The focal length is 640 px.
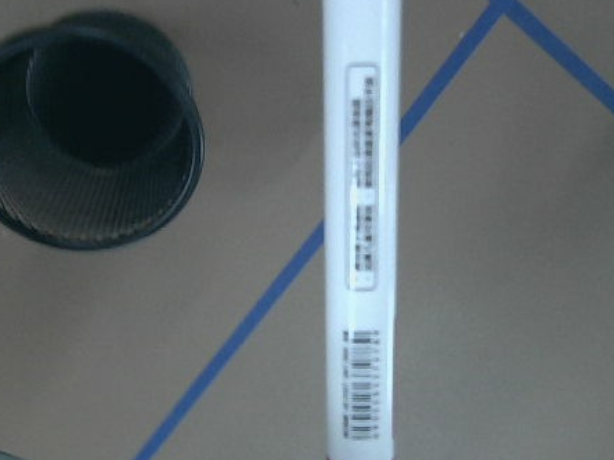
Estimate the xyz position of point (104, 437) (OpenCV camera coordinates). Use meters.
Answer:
(-0.138, 0.142, 0.438)

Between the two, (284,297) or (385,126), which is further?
(284,297)

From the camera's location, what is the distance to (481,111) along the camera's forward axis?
0.38 m

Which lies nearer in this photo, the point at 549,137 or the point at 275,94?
the point at 275,94

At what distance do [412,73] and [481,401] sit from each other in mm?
259

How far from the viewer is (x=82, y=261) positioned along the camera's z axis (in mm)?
380

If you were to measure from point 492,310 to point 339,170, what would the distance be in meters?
0.35

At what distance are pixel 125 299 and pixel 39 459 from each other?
5.50 inches

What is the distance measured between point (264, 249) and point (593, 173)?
0.714ft

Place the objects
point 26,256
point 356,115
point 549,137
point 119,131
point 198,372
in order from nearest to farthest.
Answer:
point 356,115 → point 119,131 → point 26,256 → point 549,137 → point 198,372

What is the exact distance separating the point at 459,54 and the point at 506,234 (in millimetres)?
126

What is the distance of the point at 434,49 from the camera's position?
36.1 centimetres

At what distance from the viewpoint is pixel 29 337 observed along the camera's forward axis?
39.5cm

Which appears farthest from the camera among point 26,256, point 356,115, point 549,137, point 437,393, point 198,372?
point 437,393

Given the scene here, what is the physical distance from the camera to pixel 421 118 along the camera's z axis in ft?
1.24

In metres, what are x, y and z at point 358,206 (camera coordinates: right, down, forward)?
(0.010, -0.005, 0.124)

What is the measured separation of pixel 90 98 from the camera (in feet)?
1.11

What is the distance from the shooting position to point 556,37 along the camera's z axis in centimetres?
37.0

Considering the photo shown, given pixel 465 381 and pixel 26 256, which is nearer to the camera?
pixel 26 256

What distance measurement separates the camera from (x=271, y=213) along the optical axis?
1.269 feet

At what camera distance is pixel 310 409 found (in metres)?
0.46

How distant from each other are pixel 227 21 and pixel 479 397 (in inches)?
12.82

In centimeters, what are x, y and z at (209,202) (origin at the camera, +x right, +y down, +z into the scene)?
(-5.7, -1.6, 37.7)
